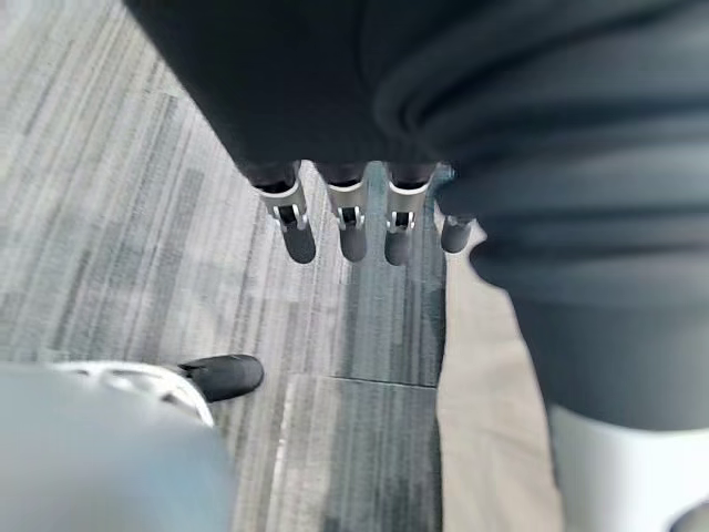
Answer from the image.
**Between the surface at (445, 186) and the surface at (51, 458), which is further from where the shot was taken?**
The surface at (51, 458).

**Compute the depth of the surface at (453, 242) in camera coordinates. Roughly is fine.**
17 cm.

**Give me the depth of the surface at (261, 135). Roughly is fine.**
8 cm.

